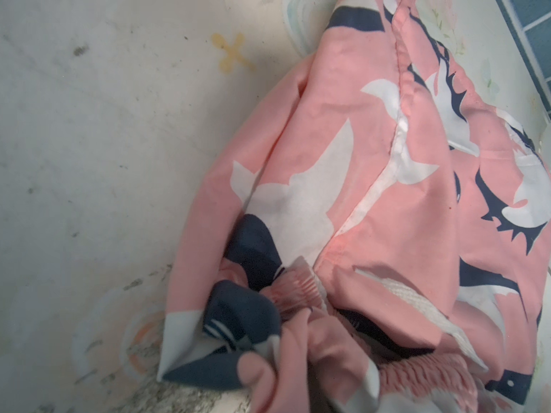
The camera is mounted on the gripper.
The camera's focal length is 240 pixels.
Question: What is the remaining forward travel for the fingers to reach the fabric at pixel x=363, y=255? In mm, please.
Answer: 45 millimetres

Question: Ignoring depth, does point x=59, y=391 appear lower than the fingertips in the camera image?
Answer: yes

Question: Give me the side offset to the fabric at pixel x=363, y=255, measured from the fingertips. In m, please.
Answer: 0.037 metres to the right

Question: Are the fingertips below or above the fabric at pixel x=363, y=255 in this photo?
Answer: below

